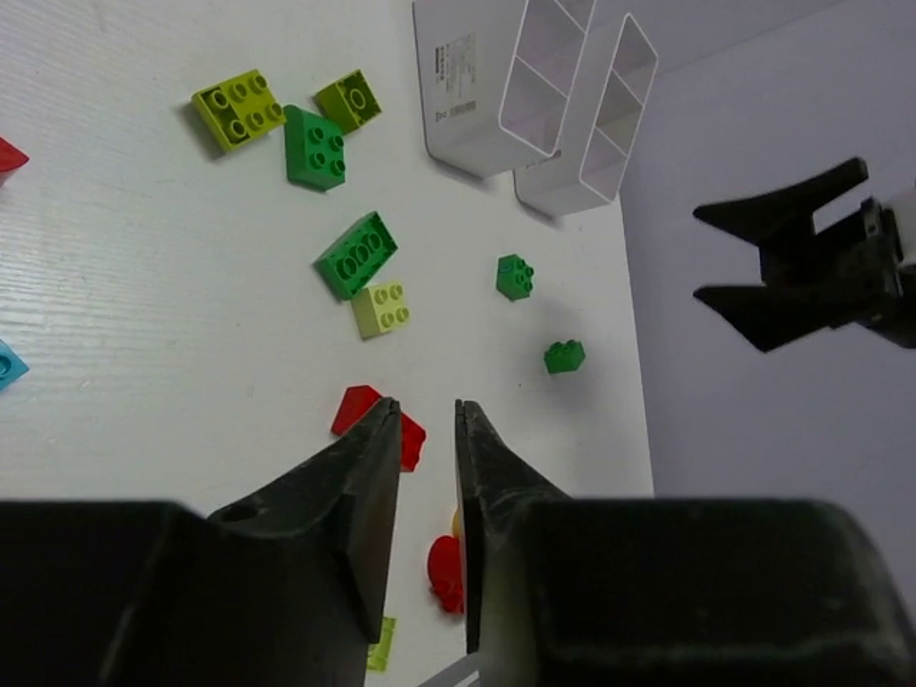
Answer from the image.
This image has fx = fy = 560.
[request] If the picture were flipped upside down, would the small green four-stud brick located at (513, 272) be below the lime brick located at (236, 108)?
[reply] no
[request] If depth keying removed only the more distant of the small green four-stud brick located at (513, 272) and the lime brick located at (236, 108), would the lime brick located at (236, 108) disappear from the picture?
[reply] no
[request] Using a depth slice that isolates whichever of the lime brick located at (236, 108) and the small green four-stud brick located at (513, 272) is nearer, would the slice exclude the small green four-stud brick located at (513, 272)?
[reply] yes
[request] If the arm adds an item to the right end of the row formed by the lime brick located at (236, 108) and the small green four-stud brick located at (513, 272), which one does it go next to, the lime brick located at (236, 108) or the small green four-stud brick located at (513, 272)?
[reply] the small green four-stud brick
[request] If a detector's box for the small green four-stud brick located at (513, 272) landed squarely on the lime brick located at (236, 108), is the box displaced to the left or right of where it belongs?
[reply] left
